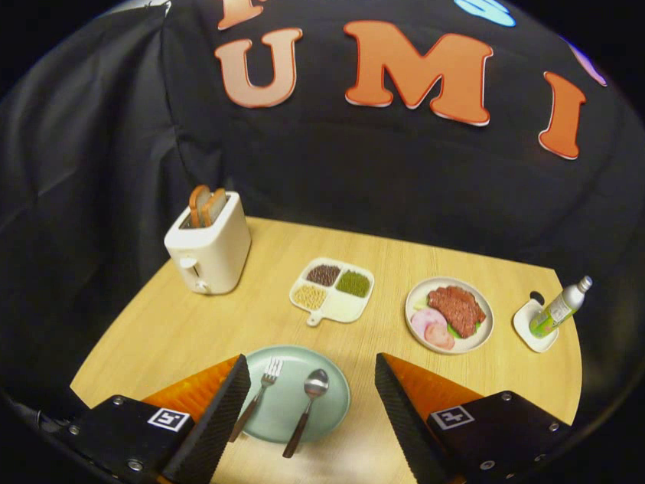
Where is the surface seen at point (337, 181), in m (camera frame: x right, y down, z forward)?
(0.045, -0.203, 0.717)

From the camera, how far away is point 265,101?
0.593 m

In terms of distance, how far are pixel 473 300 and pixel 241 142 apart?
32.07 inches

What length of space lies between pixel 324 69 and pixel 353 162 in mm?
313

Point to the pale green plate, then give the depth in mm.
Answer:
[322,407], 315 mm

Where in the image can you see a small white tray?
[539, 344]

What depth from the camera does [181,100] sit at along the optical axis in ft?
1.945

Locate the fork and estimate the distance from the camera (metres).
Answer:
(258, 397), 0.326 metres

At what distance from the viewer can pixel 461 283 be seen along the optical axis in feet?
1.709

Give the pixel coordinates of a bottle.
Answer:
[558, 308]

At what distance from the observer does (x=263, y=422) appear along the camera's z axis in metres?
0.289

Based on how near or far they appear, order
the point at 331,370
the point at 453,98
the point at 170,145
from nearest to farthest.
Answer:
the point at 331,370 → the point at 453,98 → the point at 170,145

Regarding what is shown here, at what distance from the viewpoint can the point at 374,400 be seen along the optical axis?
32.7cm

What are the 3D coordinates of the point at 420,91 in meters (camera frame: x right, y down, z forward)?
(0.234, -0.414, 0.460)

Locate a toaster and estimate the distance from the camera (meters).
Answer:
[207, 250], 0.425 meters

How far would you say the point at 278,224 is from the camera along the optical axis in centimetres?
80.0

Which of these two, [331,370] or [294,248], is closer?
[331,370]

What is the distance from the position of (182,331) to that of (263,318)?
0.182 meters

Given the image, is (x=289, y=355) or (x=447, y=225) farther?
(x=447, y=225)

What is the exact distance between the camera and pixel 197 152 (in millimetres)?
740

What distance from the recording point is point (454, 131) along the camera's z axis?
1.642 ft

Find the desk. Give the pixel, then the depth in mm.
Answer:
(177, 330), 436 mm

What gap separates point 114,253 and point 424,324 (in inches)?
39.16
